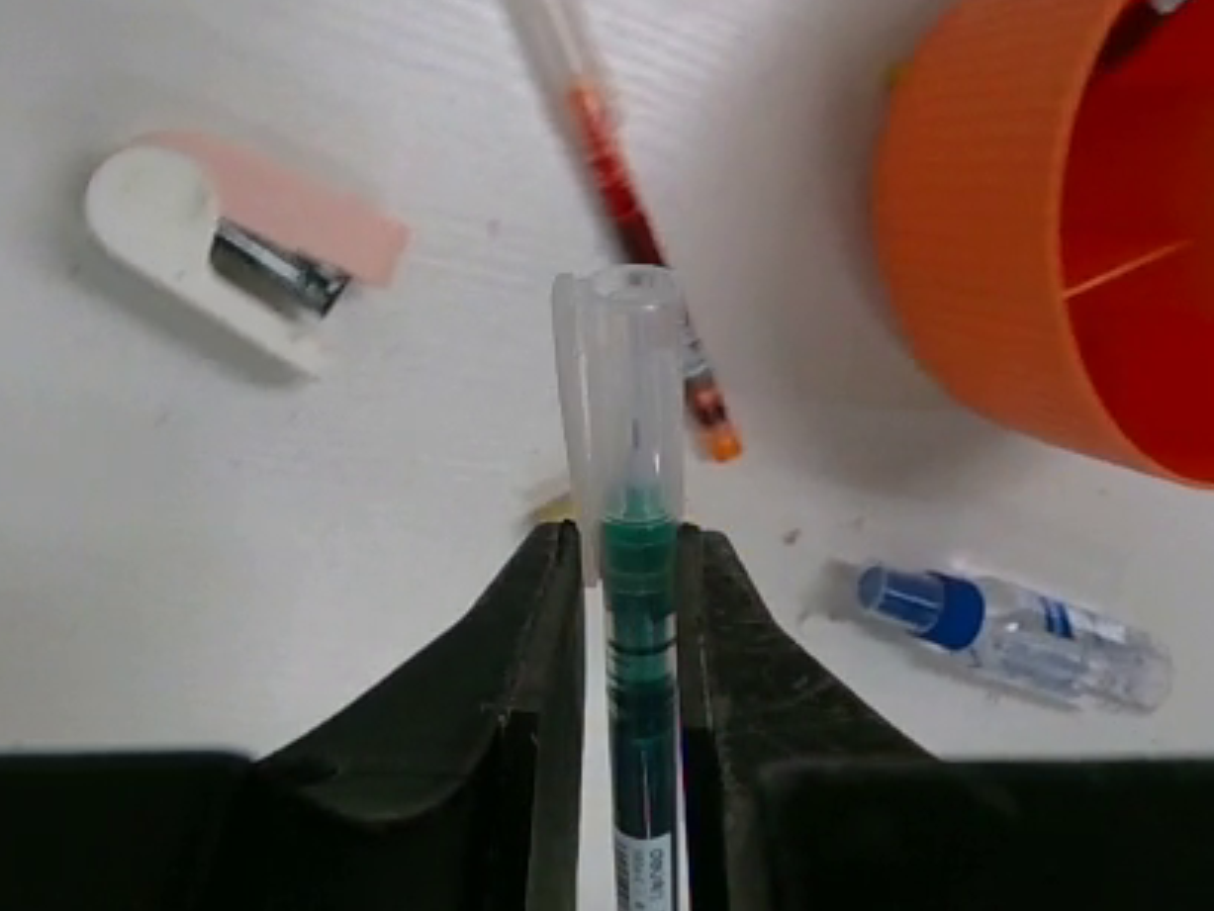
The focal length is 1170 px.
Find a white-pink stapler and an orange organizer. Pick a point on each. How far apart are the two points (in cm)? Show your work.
White-pink stapler: pixel (256, 244), depth ≈ 25.4 cm
Orange organizer: pixel (1004, 241), depth ≈ 27.6 cm
Offset in the image plane ≈ 17.0 cm
Depth offset = 27.6 - 25.4 = 2.2 cm
Distance = √(offset in the image plane² + depth offset²) = √(17.0² + 2.2²) = 17.1 cm
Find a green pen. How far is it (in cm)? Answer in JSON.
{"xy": [621, 316], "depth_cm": 13.1}
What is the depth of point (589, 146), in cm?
30.4
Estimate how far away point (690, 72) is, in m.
0.315
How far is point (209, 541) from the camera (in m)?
0.282
